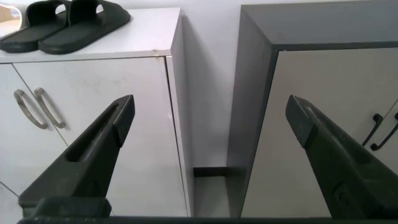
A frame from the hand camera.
**Which object has the greater depth, point column 280, row 112 or point column 54, row 68?**
point column 280, row 112

**Which object has the greater depth, point column 128, row 145 or point column 83, row 71?**
point column 128, row 145

**Which object has the greater depth, point column 21, row 67 or point column 374, row 147?**
point column 374, row 147

